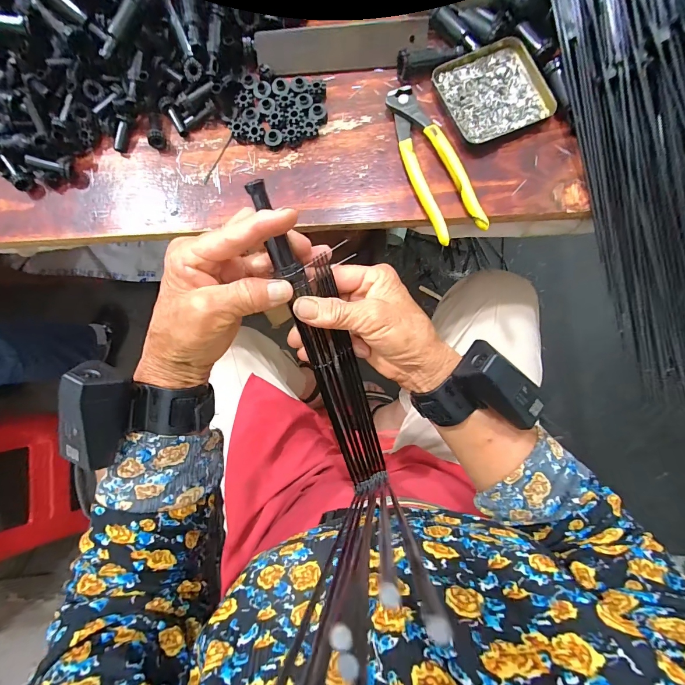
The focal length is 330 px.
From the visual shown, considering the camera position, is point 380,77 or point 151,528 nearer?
point 151,528

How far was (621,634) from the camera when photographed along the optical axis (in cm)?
15.2

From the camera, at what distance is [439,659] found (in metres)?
0.153

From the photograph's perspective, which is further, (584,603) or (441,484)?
(441,484)

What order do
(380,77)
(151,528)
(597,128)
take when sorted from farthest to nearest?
(380,77)
(597,128)
(151,528)

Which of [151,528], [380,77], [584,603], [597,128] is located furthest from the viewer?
[380,77]

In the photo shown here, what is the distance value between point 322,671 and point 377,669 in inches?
1.10

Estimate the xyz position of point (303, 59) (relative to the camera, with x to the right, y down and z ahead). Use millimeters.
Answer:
(-42, -309, 356)

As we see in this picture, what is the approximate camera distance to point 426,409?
0.852 feet

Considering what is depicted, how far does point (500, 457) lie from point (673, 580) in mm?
115

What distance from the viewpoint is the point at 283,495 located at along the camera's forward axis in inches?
16.46

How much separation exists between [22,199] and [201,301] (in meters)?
0.321

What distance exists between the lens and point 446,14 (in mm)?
330

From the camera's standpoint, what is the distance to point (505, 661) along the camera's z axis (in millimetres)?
153

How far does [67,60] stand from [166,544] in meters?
0.467

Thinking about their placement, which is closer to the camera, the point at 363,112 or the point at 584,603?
the point at 584,603

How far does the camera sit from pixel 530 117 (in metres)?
0.324

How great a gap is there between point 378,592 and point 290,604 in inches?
2.30

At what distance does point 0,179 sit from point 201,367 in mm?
346

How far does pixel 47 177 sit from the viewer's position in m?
0.341

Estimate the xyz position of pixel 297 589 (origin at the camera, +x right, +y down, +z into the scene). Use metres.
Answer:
(-0.029, 0.158, 0.209)

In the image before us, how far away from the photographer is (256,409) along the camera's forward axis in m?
0.473

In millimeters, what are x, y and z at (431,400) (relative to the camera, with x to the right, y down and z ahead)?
(70, 45, 255)
